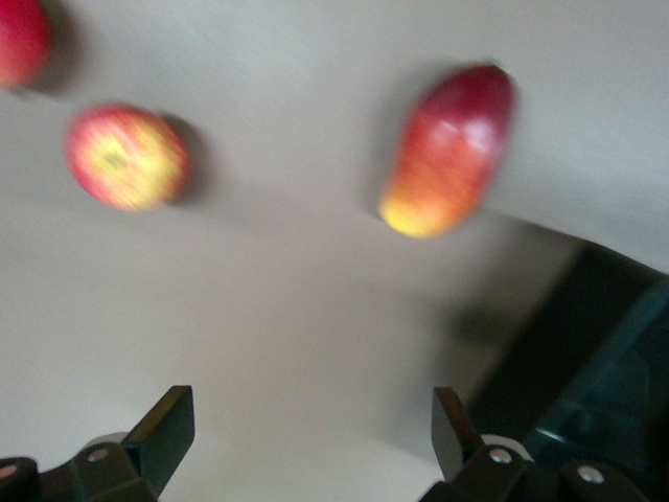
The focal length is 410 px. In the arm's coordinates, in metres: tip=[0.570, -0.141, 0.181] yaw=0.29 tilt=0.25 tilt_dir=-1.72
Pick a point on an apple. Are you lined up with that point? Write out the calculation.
Apple: pixel (129, 159)
Going straight down, the gripper lands at: (349, 260)
Gap right in the picture: about -0.144 m
Gap up in the picture: about 0.091 m
Picture right, in the arm's axes = (cos(yaw), sin(yaw)) = (cos(0.29), sin(0.29)) = (0.958, 0.286)
Picture up, in the arm's axes = (-sin(yaw), cos(yaw)) = (-0.286, 0.958)
Move = gap right * picture right + gap up * picture up = -0.144 * (0.958, 0.286) + 0.091 * (-0.286, 0.958) = (-0.164, 0.046) m
Goal = tip + move = (0.570, -0.141) + (-0.164, 0.046) = (0.406, -0.095) m
Length of the move = sqrt((-0.164)^2 + 0.046^2) = 0.170 m
Lined up (within 0.02 m)? 0.170 >= 0.02, so no
